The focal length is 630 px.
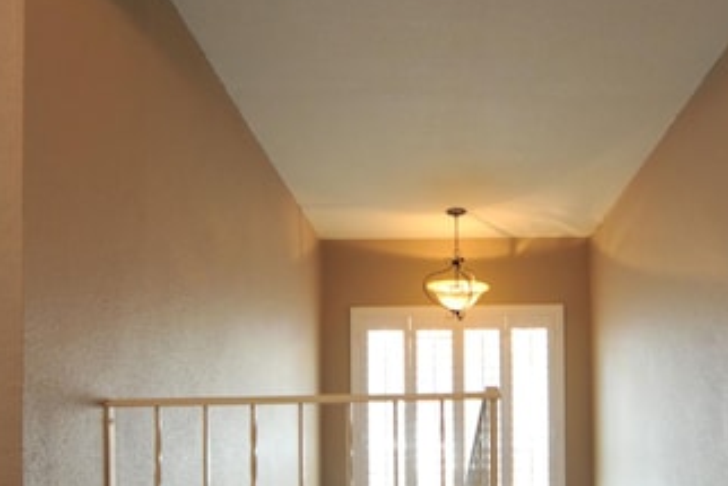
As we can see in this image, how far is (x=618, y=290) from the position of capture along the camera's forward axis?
4052mm

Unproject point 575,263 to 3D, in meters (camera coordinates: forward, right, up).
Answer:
(5.14, 1.82, -0.18)

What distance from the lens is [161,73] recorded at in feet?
6.84

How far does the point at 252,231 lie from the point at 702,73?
84.0 inches

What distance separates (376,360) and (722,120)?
3.52 meters

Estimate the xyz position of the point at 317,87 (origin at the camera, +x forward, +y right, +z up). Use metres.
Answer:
(2.73, -0.17, 0.64)

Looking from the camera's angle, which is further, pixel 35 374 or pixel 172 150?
pixel 172 150

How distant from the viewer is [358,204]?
14.3 feet

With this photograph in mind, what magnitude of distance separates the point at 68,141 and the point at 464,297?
283cm

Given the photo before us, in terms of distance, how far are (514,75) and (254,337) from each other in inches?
68.1

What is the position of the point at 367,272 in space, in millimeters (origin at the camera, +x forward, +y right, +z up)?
(5324, 67, -260)

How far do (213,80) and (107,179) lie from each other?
992mm

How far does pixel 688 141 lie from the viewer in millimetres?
2685

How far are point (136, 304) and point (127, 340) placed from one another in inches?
4.4

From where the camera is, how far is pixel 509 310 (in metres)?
5.12

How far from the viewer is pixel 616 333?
4111 mm

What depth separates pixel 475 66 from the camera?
2488 mm

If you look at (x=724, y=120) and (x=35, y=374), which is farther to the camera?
(x=724, y=120)

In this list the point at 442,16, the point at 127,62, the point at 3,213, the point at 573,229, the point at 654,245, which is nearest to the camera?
the point at 3,213

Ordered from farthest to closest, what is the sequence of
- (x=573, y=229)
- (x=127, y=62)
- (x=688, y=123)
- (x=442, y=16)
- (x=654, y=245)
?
(x=573, y=229), (x=654, y=245), (x=688, y=123), (x=442, y=16), (x=127, y=62)

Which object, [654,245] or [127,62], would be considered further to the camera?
[654,245]

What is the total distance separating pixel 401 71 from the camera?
101 inches

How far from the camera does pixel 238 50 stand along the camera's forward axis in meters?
2.49
